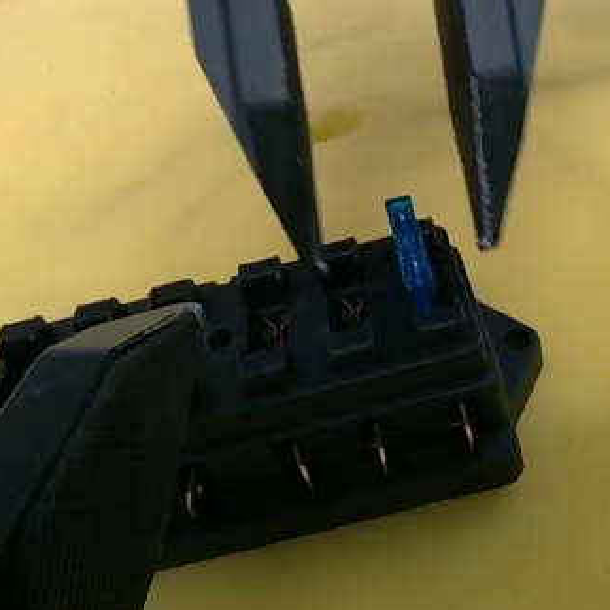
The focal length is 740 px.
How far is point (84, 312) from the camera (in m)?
0.135
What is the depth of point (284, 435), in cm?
12.4
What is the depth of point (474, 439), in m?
0.128
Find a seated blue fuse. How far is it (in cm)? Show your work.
Position in the image: (406, 229)
Opposite edges: (399, 199), (428, 317)
Apparent size = sqrt((428 - 399)^2 + (317 - 199)^2) = 122 px
True size: about 2.0 cm
Distance = focal length * true size / apparent size = 740 * 2.0 / 122 = 12.1 cm
